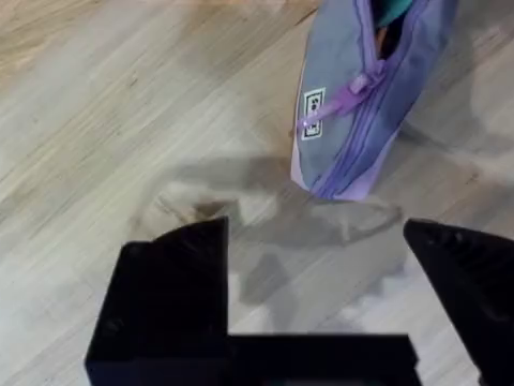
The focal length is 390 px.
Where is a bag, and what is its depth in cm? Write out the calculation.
Location: (368, 63)
Edge pixels: (302, 76), (411, 104)
Size in the image = √((411 - 302)² + (104 - 76)²) = 113 px
True size ≈ 8.4 cm
Depth = focal length × true size / size in the image = 390 × 8.4 / 113 = 29.0 cm
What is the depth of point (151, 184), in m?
0.369
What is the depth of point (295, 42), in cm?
36.4
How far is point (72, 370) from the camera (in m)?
0.369
